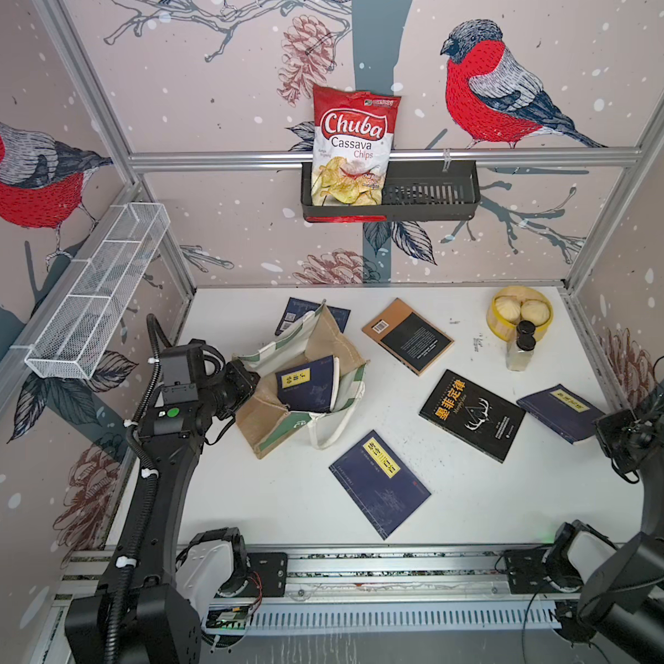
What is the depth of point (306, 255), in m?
1.21
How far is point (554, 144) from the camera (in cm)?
95.0
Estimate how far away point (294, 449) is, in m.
0.92
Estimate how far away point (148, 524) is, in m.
0.43
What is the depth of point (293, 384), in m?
0.96
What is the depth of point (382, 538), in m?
0.79
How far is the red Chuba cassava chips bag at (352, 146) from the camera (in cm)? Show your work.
Physical size: about 16.9 cm
Opposite edges: (313, 145), (391, 147)
Apparent size = sqrt((391 - 313)^2 + (147 - 145)^2) = 78 px
Focal length: about 400 px
Depth = focal length * physical size / apparent size = 400 * 16.9 / 78 = 86.7 cm
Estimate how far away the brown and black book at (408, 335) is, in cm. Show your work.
Physical size: about 21.9 cm
Opposite edges: (378, 311), (439, 359)
Apparent size = sqrt((439 - 378)^2 + (359 - 311)^2) = 78 px
Depth = focal length * physical size / apparent size = 400 * 21.9 / 78 = 112.3 cm
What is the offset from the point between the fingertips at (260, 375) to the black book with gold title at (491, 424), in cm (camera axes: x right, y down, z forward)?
50.1, 12.8, 11.8
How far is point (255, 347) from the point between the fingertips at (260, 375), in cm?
6.3
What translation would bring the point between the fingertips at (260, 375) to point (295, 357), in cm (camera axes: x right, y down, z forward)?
3.6, -1.5, 21.8
